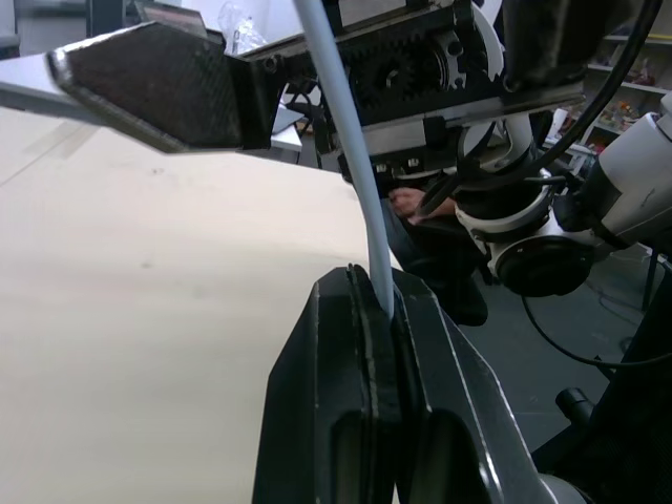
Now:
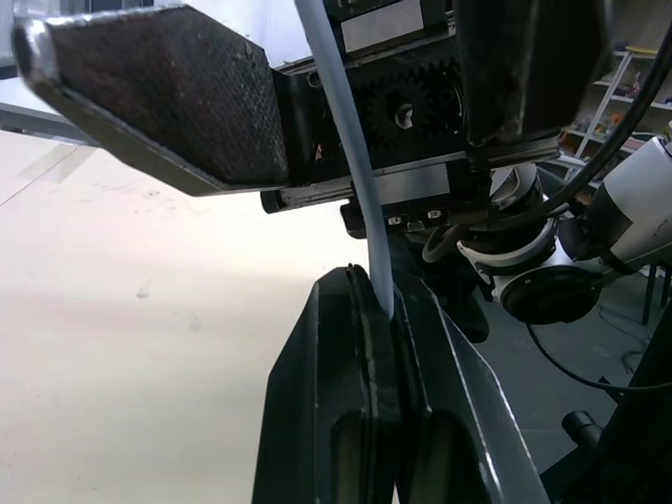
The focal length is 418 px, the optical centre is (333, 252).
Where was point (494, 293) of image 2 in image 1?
[489, 265]
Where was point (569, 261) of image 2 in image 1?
[561, 232]
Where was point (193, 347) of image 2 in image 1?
[197, 313]
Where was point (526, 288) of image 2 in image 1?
[518, 256]
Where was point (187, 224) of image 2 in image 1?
[190, 200]
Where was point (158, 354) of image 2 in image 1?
[163, 319]
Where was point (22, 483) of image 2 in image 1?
[40, 429]
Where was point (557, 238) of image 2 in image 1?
[551, 209]
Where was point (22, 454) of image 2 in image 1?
[39, 404]
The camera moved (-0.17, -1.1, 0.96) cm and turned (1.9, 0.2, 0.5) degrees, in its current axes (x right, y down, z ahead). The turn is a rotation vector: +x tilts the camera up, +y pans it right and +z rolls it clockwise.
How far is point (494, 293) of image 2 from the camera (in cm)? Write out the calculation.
Match in image 1: (489, 265)
Lens distortion: small
Without the rotation = (489, 265) rotated by (-1.9, -0.2, -0.5) degrees = (488, 278)
Shift in y = 278 - 293 = -15 px
Pixels from centre = 278 - 252 = 26 px
Depth = (focal length × move down - pixels from centre × move ahead) / shift = (418 × (-1.1) - 26 × 0.96) / (-15) = (-459.8 - 24.96) / (-15) = -484.76 / (-15) = 32.3 cm
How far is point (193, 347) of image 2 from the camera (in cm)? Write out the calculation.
Match in image 1: (197, 313)
Lens distortion: small
Without the rotation = (197, 313) rotated by (-1.9, -0.2, -0.5) degrees = (195, 329)
Shift in y = 329 - 347 = -18 px
Pixels from centre = 329 - 252 = 77 px
Depth = (focal length × move down - pixels from centre × move ahead) / shift = (418 × (-1.1) - 77 × 0.96) / (-18) = (-459.8 - 73.92) / (-18) = -533.72 / (-18) = 29.7 cm
